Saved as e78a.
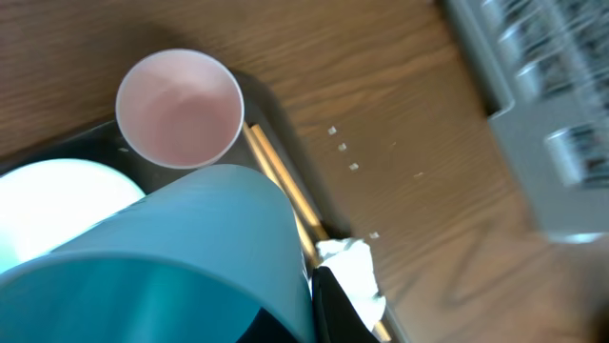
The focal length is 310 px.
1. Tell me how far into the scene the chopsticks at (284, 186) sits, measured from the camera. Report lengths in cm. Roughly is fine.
28 cm.
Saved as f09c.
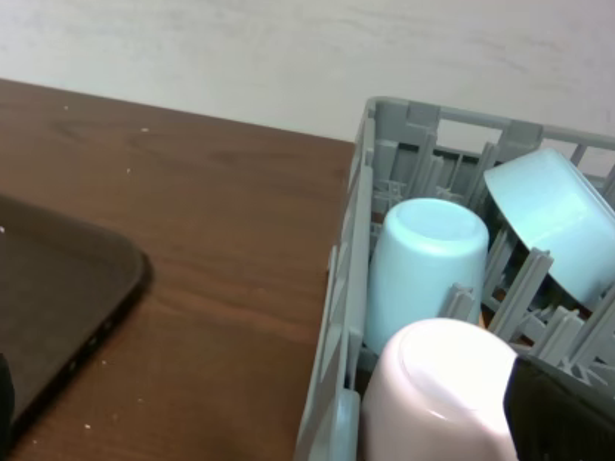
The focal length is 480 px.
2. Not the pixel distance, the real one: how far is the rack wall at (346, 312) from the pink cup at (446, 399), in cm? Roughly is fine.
5 cm.
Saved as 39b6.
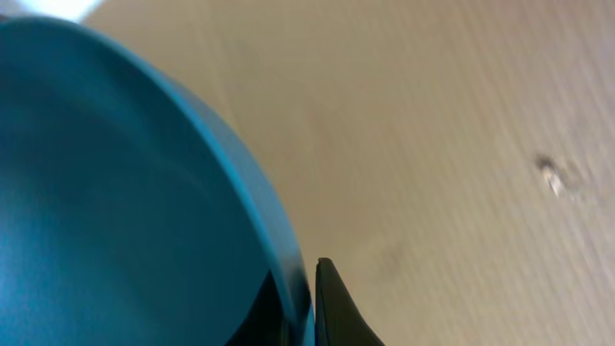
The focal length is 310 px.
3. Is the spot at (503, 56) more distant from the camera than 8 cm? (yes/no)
Yes.
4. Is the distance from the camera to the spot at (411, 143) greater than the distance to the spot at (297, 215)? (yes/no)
No.
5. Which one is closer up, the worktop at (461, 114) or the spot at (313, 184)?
The worktop at (461, 114).
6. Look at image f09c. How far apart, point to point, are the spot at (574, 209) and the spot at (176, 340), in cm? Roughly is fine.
27 cm.
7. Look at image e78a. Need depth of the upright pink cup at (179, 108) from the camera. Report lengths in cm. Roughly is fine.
26 cm.
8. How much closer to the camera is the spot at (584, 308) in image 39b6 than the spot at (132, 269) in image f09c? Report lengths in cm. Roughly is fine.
17 cm.
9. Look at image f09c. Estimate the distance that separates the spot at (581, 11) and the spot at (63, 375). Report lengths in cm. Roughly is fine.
58 cm.
